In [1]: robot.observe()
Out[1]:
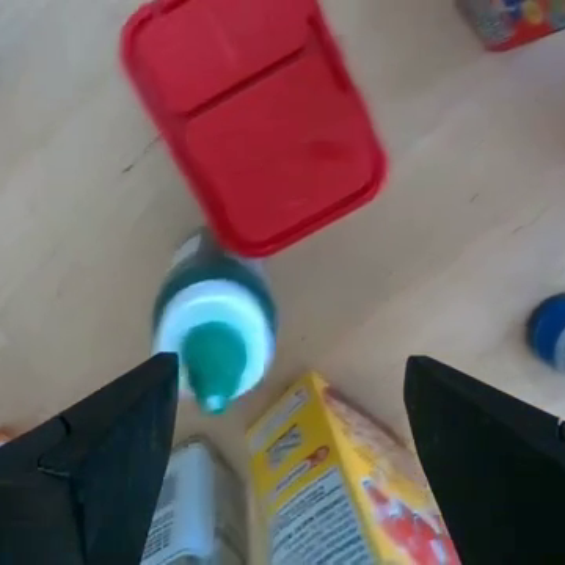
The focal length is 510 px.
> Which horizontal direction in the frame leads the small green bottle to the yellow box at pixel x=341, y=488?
Right
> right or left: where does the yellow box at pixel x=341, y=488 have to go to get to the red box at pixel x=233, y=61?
Left
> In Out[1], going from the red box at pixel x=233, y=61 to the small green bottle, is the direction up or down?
Down
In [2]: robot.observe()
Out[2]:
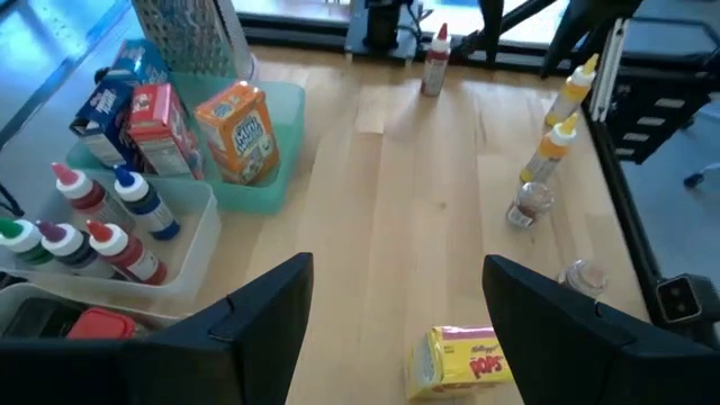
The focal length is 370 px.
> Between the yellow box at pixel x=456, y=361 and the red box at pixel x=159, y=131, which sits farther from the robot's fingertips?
The red box
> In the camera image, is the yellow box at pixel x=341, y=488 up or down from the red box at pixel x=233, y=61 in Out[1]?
Down
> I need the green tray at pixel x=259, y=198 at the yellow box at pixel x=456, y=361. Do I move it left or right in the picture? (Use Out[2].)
Right
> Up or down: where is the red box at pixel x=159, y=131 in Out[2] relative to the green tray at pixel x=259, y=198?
Up
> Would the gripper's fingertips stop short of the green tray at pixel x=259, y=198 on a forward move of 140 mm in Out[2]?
Yep
